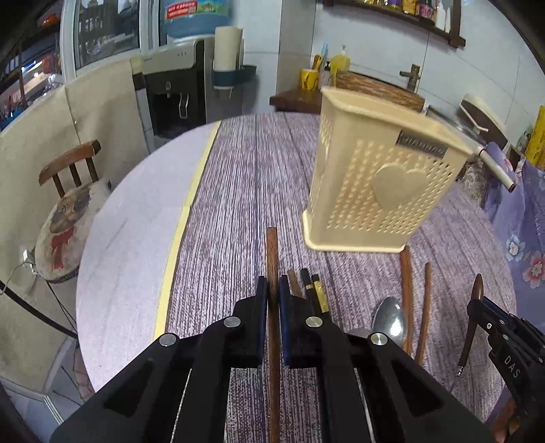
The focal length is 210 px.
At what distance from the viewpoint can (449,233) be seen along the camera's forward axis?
0.258 m

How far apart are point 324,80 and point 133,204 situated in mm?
969

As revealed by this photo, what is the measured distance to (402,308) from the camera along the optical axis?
178 mm

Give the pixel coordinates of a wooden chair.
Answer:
[68,191]

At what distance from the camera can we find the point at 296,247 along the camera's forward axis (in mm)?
227

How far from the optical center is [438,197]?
15.7cm

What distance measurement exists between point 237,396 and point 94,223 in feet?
0.967

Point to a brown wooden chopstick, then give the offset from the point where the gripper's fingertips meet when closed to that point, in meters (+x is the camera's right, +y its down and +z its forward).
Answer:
(271, 252), offset (0.000, -0.020, 0.001)

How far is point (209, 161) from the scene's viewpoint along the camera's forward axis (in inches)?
13.04

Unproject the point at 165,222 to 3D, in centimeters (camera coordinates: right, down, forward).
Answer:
(-13.4, -0.8, 23.7)

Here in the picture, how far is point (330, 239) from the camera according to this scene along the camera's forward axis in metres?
0.214

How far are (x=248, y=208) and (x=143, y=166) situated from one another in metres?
0.235

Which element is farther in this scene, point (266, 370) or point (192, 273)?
point (192, 273)

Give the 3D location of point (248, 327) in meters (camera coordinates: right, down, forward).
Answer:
(-0.009, 0.038, 0.073)

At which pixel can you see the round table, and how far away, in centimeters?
(238, 191), 28.4 centimeters

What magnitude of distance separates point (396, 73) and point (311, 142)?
85.8cm

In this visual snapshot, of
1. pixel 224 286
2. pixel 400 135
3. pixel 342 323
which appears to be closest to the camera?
pixel 400 135

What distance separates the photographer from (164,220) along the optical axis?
0.238 meters

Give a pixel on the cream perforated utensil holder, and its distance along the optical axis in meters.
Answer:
(378, 191), 0.157 meters

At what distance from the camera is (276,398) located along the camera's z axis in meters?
0.102

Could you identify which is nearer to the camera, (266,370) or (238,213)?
(266,370)
